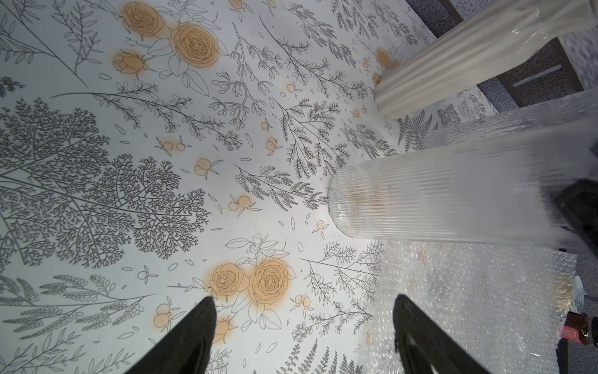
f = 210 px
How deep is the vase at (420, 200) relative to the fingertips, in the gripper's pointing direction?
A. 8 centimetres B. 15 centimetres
A
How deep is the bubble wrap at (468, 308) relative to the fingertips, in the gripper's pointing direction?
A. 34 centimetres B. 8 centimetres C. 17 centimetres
C
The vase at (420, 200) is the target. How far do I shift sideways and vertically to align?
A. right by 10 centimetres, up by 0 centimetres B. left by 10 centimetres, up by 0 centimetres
A
